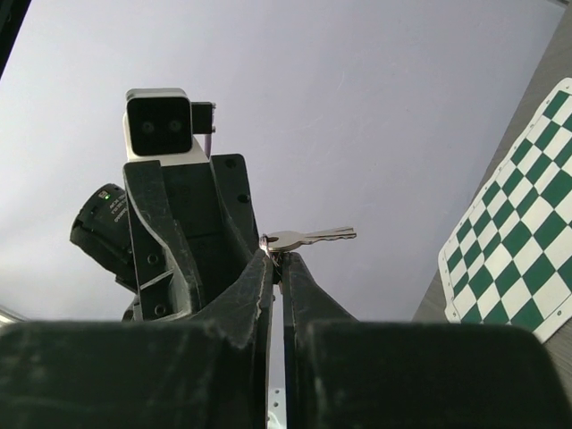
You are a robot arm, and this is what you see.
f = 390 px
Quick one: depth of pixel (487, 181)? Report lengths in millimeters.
627 mm
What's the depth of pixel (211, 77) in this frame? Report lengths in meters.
0.742 m
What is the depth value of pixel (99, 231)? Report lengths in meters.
0.301 m
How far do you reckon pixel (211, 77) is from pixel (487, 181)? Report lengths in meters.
0.529 m
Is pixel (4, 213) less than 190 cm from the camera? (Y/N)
Y
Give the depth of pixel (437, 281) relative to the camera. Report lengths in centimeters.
64.5 cm
